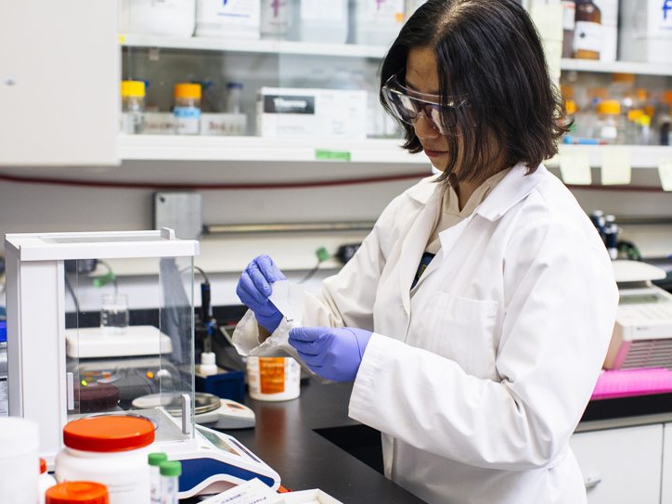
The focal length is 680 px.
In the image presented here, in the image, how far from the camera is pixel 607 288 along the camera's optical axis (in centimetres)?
101

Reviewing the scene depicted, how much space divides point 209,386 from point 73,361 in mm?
550

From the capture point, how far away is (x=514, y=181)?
1.11m

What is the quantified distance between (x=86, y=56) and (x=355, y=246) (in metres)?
1.53

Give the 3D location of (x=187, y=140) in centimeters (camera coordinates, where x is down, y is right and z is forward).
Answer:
(-27, -36, 168)

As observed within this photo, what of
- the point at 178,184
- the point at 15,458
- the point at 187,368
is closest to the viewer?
the point at 15,458

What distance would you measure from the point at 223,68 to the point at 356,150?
420mm

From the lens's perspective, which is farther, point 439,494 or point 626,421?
point 626,421

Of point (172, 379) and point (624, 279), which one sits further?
point (624, 279)

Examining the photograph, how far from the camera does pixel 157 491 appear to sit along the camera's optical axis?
76cm

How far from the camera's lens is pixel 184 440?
101cm

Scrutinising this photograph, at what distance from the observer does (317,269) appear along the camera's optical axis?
215 centimetres

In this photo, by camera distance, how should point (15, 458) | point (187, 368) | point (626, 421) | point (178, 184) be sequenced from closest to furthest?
point (15, 458), point (187, 368), point (626, 421), point (178, 184)

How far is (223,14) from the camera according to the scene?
174cm

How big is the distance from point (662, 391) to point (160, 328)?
122 cm

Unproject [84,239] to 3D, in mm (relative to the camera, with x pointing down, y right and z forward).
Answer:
(-20, -385, 1046)

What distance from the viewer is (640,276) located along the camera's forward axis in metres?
1.88

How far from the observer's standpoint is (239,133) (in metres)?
1.83

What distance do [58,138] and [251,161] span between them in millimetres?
1409

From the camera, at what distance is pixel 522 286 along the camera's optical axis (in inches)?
40.3

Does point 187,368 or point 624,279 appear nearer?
point 187,368

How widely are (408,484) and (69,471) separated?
653 mm

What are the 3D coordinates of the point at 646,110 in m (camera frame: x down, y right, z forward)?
(-0.46, 1.02, 2.24)
